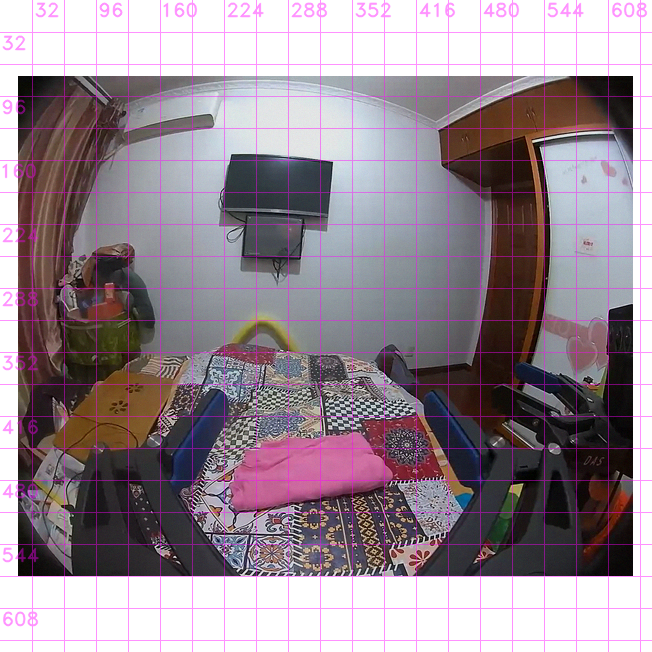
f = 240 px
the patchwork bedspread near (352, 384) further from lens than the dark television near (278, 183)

No.

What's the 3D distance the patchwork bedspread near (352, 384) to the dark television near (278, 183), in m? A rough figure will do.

1.4

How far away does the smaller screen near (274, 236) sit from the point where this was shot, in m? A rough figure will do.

1.5

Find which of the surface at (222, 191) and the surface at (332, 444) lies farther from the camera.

surface at (222, 191)

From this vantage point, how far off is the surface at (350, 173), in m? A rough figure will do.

1.6

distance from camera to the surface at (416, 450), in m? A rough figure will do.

0.5

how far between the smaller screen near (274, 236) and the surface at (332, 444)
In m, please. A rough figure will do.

1.4

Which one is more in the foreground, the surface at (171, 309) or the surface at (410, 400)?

surface at (410, 400)

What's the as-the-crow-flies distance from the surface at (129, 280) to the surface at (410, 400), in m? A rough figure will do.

1.8

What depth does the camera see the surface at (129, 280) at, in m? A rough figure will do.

1.2

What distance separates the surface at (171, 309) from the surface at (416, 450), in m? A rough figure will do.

1.8

